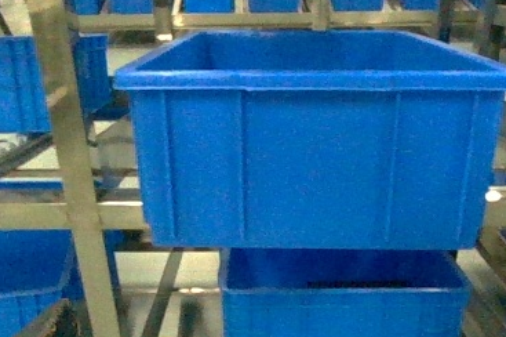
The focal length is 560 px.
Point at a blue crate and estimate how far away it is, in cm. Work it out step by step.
Pixel: (327, 115)
Endpoints: (136, 136), (496, 142)
Apparent span = sqrt((496 - 136)^2 + (142 - 136)^2) = 360 px
Physical span ≈ 32.3 cm
Distance = focal length * physical span / apparent span = 560 * 32.3 / 360 = 50.2 cm
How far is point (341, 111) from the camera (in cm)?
48.3
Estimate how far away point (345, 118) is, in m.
0.48
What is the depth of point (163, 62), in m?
0.62
